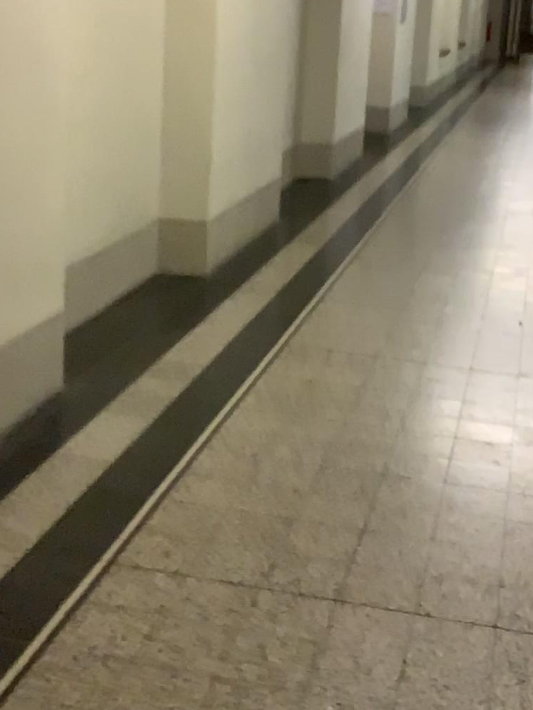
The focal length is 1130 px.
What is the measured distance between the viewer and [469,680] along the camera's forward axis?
8.75ft

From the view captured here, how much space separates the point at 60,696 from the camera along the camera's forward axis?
2.54 metres

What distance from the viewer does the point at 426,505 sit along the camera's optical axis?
11.6ft

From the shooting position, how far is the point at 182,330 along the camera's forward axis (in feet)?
16.5

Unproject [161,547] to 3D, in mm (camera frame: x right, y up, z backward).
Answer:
(-286, -525, -3202)

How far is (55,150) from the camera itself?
13.9 ft

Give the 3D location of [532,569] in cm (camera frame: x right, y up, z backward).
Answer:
(73, -59, -317)

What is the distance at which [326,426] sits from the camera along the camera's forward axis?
4.11 meters

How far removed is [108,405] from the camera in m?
4.24

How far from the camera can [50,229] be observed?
412 centimetres

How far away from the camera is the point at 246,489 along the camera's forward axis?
359 cm
